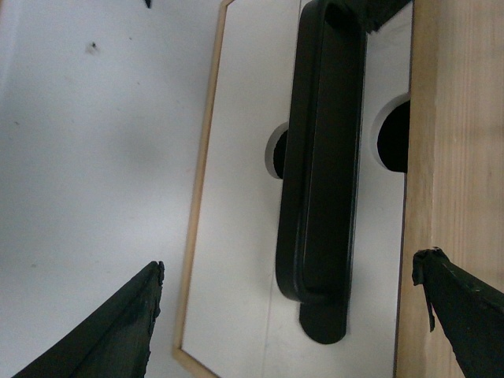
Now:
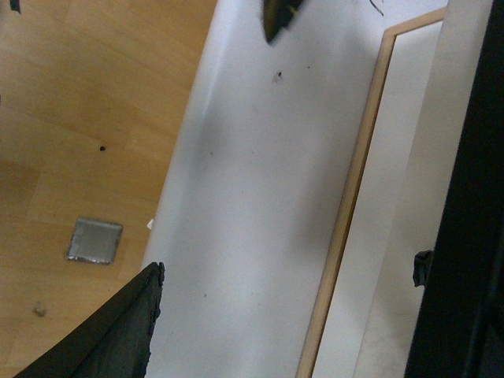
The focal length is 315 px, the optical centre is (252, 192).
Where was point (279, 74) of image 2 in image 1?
[93, 45]
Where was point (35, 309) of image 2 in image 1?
out of view
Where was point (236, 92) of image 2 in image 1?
[40, 63]
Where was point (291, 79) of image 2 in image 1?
[110, 50]
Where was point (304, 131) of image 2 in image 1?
[135, 99]
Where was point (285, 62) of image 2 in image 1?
[98, 34]
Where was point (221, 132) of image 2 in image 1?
[27, 103]
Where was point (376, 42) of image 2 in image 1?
[212, 15]
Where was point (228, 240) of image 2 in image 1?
[54, 210]
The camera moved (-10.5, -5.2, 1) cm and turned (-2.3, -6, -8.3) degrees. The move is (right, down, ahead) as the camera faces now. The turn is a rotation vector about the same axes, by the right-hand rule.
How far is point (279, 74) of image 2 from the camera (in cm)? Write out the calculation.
Match in image 1: (93, 45)
Lens distortion: small
Corrected for the turn = (93, 45) rotated by (2.3, 6, 8.3) degrees = (152, 17)
Shift in x = 152 - 279 = -127 px
Pixels from centre = 152 - 252 = -100 px
Depth = (focal length * move right - pixels from centre * move ahead) / shift = (315 * (-10.5) - (-100) * 1) / (-127) = (-3307.5 - (-100)) / (-127) = -3207.5 / (-127) = 25.3 cm
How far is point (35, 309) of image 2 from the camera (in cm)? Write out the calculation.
Match in image 1: out of view, so can't triangulate
Depth ~ 78.9 cm
